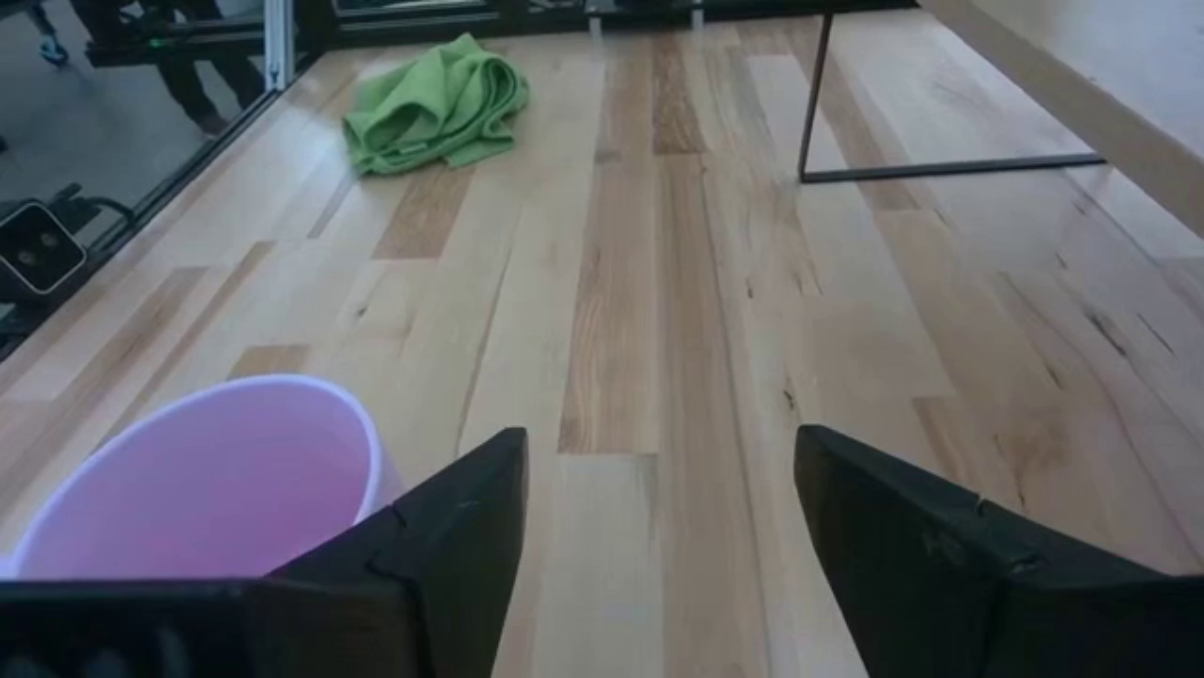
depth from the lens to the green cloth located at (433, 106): 0.444 metres
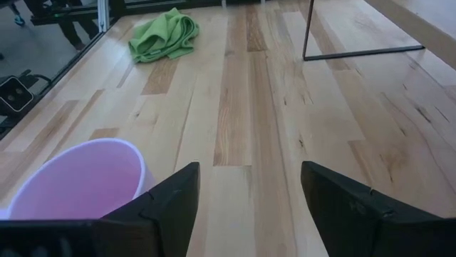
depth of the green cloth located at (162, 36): 0.438 metres
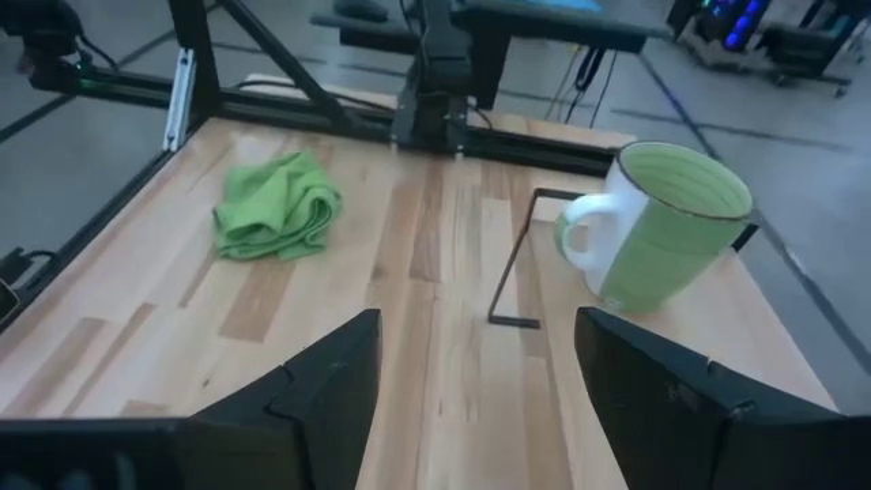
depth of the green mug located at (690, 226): 0.261 metres
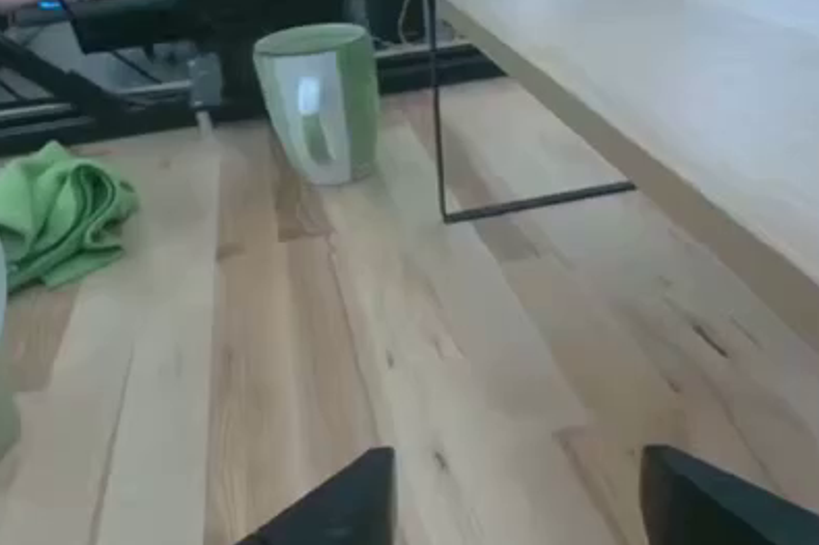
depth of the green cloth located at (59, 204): 0.467 metres
